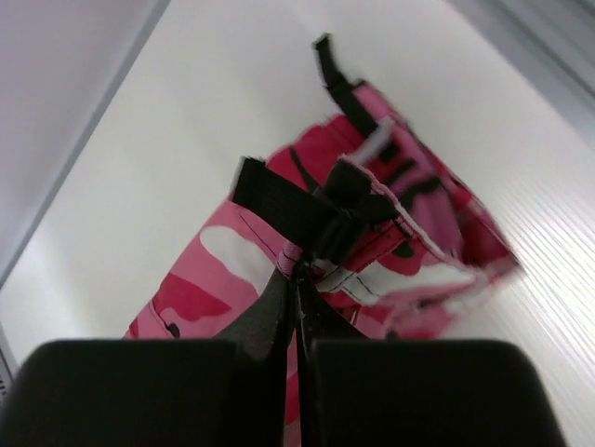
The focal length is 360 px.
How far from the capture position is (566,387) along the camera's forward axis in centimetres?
23.5

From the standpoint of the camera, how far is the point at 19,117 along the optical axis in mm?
413

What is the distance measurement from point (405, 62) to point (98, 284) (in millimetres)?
447

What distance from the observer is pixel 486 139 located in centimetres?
24.5

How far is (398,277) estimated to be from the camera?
0.576 ft

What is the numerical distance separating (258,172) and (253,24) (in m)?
0.258

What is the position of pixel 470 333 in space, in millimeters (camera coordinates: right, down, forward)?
(126, 79, 259)

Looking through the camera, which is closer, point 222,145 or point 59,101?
point 222,145

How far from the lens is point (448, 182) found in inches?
9.66

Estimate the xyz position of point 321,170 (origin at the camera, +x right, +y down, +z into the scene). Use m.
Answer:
(0.019, -0.040, 0.270)

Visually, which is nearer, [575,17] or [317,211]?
[317,211]

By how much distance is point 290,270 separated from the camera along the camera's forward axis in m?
0.134

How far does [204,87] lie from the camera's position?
362mm

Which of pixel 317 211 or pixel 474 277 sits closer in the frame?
pixel 317 211

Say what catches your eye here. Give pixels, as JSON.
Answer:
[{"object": "trousers", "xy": [232, 270]}]

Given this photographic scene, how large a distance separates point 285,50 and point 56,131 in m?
0.330

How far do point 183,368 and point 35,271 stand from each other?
2.140 feet

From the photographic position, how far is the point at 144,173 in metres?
0.414
